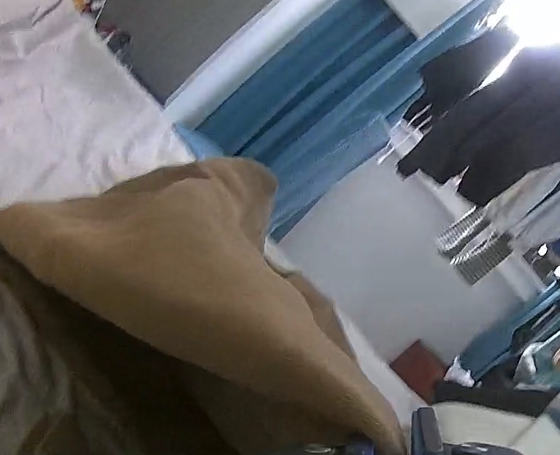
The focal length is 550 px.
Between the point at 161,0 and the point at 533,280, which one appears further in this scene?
the point at 533,280

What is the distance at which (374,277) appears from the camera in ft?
8.347

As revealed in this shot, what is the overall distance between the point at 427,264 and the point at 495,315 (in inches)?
17.81

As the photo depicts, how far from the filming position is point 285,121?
7.605 ft

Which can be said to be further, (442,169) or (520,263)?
(520,263)

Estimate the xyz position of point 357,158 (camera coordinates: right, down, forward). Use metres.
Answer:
(0.255, -0.234, 1.850)

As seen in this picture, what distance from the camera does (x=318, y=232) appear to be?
2504 millimetres

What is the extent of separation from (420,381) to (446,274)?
539 mm

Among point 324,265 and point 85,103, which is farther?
point 324,265

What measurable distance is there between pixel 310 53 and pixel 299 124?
305 mm

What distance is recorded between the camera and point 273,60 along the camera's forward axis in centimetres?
222.6

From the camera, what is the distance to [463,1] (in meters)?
2.143

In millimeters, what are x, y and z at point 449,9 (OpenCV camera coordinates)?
(676, -955, 2159)

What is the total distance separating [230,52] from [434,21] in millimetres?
1032

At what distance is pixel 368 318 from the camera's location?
2.595m

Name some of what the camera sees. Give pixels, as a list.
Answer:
- brown garment (162, 289)

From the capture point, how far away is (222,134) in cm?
233.6

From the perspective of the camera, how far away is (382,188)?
8.005 ft
